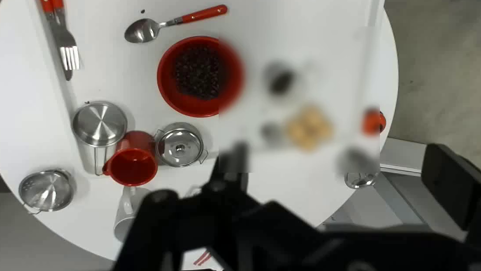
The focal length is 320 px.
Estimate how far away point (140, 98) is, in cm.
65.6
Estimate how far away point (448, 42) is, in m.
1.654
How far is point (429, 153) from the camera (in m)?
0.154
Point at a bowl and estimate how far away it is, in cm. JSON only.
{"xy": [166, 71], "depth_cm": 62.6}
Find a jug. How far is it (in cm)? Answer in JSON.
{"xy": [281, 80], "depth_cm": 71.4}
